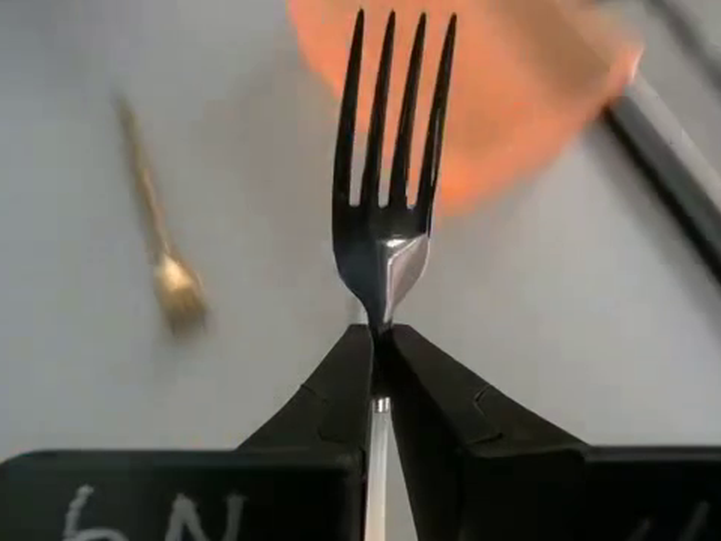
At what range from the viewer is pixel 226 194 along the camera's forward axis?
289 millimetres

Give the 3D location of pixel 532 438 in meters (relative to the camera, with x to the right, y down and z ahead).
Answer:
(0.021, 0.021, 0.062)

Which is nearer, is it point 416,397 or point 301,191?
point 416,397

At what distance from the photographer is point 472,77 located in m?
0.322

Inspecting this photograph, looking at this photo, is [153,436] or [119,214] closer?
[153,436]

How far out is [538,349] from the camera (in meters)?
0.258

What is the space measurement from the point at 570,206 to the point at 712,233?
0.074m

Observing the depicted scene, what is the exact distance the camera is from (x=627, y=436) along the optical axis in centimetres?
24.3

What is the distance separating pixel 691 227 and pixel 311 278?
0.214 metres

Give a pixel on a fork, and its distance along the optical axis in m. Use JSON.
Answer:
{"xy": [380, 233], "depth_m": 0.108}

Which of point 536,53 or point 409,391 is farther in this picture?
point 536,53

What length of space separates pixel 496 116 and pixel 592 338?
14.7cm

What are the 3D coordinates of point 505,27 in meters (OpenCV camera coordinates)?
(0.094, -0.157, 0.316)

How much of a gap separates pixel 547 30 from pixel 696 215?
0.134 meters

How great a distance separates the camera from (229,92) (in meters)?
0.316

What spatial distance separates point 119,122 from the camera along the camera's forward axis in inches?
12.04

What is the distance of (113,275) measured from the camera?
10.58 inches

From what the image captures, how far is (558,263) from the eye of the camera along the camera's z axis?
27.5cm
